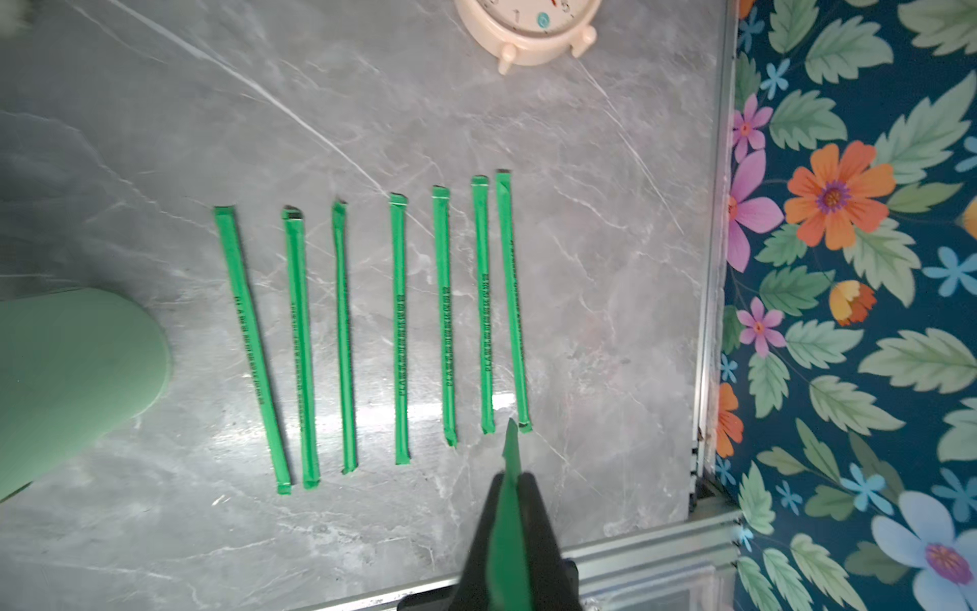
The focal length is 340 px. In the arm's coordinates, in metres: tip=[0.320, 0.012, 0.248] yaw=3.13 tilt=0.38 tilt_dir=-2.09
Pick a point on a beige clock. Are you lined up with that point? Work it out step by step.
Beige clock: at (524, 30)
Where the gripper would land: (459, 319)
Gap right in the picture ≈ 0.049 m
Gap up in the picture ≈ 0.218 m
Picture right, in the arm's axes = (cos(yaw), sin(yaw)) = (cos(3.13), sin(3.13)) = (-1.000, 0.012)
Picture up, in the arm's axes = (-sin(yaw), cos(yaw)) = (-0.012, -1.000)
Move = gap right * picture right + gap up * picture up = 0.049 * (-1.000, 0.012) + 0.218 * (-0.012, -1.000) = (-0.052, -0.217) m
Target = tip + move = (0.320, 0.012) + (-0.052, -0.217) = (0.268, -0.205) m
Length of the move = sqrt((-0.052)^2 + (-0.217)^2) = 0.223 m
Lined up (within 0.02 m)? 0.223 >= 0.02, so no
